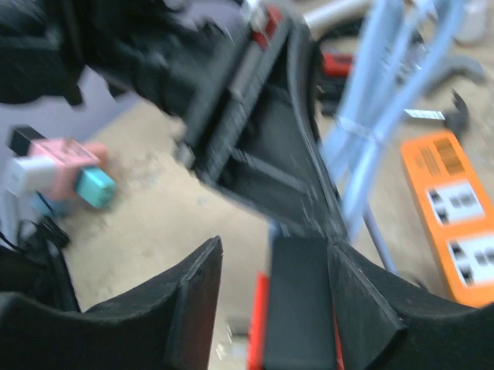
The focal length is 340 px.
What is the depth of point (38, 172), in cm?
41.1
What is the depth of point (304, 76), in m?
0.183
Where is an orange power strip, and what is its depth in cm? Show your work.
Location: (478, 259)
Edge pixels: (429, 236), (491, 204)
Span in the image = √((491 − 429)² + (236 − 204)²) = 70 px
Real span ≈ 5.2 cm
Depth = focal length × real span ÷ span in the image = 340 × 5.2 ÷ 70 = 25.3 cm
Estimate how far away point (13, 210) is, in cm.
53.2
